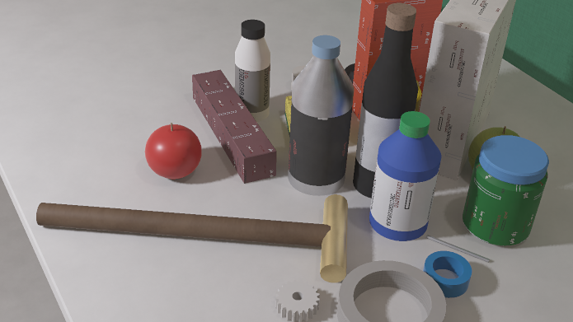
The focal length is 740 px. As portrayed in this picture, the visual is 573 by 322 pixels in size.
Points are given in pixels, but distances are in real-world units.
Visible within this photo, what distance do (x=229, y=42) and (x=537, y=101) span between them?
1.554 ft

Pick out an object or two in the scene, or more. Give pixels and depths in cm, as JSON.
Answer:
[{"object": "bottle", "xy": [405, 180], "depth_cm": 76.1}, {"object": "box", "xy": [234, 127], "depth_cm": 90.7}]

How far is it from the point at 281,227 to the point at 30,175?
1.039 ft

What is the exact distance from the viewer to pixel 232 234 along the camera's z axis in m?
0.79

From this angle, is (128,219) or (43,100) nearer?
(128,219)

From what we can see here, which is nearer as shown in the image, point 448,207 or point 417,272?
point 417,272

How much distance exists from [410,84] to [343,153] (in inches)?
4.65

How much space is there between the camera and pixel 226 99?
0.96m

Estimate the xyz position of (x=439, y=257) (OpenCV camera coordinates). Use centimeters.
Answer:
(16.0, 10.1, 76.8)

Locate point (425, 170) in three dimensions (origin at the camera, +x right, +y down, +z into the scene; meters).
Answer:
(0.143, 0.009, 0.755)

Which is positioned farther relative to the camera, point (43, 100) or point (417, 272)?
point (43, 100)

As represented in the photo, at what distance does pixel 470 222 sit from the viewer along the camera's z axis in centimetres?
81.4

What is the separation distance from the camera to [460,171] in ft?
2.98

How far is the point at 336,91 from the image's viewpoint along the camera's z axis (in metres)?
0.79

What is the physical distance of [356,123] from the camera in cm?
99.2

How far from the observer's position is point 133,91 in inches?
40.70

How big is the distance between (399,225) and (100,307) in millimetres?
320

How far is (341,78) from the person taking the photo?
79.5cm
